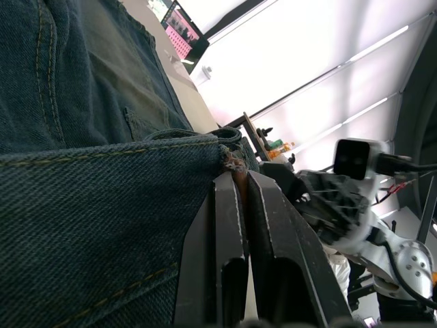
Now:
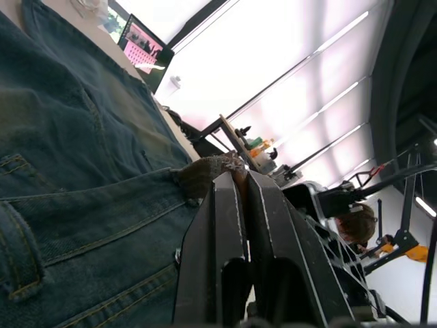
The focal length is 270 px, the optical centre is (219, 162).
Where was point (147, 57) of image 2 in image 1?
[184, 44]
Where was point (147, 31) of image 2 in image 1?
[188, 18]
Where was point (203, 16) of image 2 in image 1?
[241, 11]
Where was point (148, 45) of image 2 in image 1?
[186, 32]
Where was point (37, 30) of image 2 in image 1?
out of view
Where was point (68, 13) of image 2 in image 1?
out of view
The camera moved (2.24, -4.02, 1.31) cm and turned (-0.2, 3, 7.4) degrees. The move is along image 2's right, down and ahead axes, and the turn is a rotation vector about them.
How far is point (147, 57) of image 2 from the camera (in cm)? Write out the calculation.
In image 1: (184, 44)
Lens distortion: small
With the camera's turn undone = (184, 44) rotated by (0.2, -3, -7.4) degrees = (154, 48)
Disparity in y = 48 - 57 = -9 px, too small to triangulate
Depth by eye ≈ 105.4 cm
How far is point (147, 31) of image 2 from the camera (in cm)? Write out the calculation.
In image 1: (188, 18)
Lens distortion: small
With the camera's turn undone = (188, 18) rotated by (0.2, -3, -7.4) degrees = (155, 22)
Disparity in y = 22 - 31 = -9 px, too small to triangulate
Depth by eye ≈ 96.7 cm
